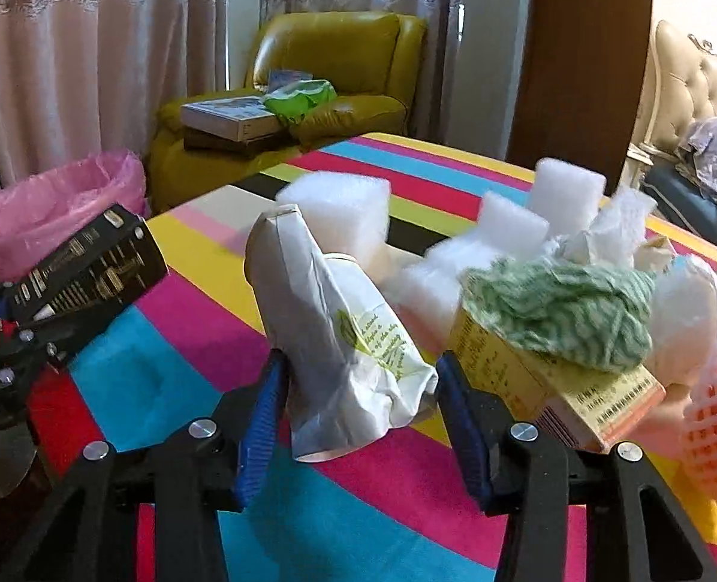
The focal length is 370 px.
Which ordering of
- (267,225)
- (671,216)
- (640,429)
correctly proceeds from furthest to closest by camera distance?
(671,216)
(640,429)
(267,225)

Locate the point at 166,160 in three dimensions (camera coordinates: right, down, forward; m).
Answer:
(-0.703, -0.466, 1.165)

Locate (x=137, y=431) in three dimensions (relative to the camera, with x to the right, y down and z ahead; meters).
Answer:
(-0.109, 0.071, 0.151)

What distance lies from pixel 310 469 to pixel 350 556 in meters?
0.044

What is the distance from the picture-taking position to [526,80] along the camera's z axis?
613 mm

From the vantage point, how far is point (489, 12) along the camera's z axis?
1.129 metres

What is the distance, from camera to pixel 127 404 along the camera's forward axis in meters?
0.161

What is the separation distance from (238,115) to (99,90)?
24.09 inches

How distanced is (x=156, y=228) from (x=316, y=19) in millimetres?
1608

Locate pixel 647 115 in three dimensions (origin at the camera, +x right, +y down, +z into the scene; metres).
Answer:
(1.492, -0.872, 1.302)

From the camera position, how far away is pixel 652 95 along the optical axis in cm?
122.3

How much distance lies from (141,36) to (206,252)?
1.431 meters

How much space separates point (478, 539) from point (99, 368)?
0.215 m

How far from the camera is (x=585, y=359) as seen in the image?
0.115 meters

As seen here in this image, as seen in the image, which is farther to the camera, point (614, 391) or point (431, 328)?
point (431, 328)

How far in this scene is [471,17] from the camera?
1.176 metres

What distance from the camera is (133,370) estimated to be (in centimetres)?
18.0

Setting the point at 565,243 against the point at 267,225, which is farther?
the point at 565,243

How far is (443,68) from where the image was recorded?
1.504 meters

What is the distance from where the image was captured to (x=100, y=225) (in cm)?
15.3

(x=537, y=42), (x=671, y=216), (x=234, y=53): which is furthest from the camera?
(x=234, y=53)

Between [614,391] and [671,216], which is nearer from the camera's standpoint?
[614,391]

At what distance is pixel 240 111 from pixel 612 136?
3.567ft
